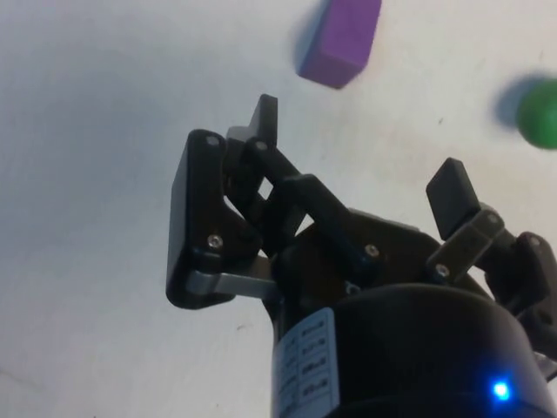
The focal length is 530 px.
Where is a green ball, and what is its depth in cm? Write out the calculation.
Location: (536, 115)
Endpoints: (536, 85), (536, 145)
Apparent size = 145 - 85 = 60 px
Actual size: about 3.6 cm
Depth = focal length * actual size / apparent size = 530 * 3.6 / 60 = 31.8 cm
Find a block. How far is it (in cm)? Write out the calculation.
Location: (337, 57)
Endpoints: (318, 28), (370, 50)
Apparent size = sqrt((370 - 318)^2 + (50 - 28)^2) = 56 px
Actual size: about 3.1 cm
Depth = focal length * actual size / apparent size = 530 * 3.1 / 56 = 29.3 cm
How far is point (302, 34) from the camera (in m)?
0.311
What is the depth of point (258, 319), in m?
0.462
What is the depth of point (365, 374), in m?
0.104
